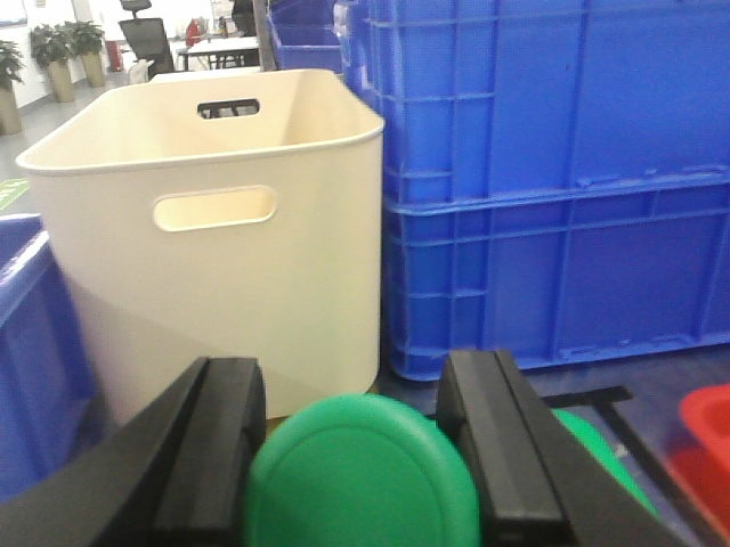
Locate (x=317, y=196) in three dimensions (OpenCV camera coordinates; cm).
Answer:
(-2.1, -3.6, 37.2)

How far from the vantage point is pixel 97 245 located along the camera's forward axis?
0.363m

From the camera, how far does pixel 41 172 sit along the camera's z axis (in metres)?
0.341

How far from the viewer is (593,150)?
42.5 cm

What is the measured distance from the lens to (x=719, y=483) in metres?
0.376

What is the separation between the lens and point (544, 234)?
445mm

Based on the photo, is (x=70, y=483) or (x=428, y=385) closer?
(x=70, y=483)

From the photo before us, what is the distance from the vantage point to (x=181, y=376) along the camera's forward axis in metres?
0.105

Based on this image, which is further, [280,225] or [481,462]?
[280,225]

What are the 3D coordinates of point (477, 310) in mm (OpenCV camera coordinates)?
(106, 50, 468)

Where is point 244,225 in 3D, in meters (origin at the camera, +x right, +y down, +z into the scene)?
(-0.069, -0.017, 0.371)

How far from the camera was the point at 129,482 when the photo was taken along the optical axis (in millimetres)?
72

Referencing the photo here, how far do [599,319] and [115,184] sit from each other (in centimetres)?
40.0

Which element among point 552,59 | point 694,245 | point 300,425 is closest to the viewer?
point 300,425

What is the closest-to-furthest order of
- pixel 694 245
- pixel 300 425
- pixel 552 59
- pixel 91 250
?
pixel 300 425
pixel 91 250
pixel 552 59
pixel 694 245

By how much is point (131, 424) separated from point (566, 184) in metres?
0.406

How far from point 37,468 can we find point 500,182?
0.380m

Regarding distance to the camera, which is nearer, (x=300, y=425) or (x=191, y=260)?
(x=300, y=425)

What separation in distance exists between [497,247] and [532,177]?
6.1cm

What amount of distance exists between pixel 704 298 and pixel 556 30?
276 millimetres

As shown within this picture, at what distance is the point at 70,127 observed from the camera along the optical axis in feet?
1.529

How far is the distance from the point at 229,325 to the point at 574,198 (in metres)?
0.275

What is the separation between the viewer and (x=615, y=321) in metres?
0.493
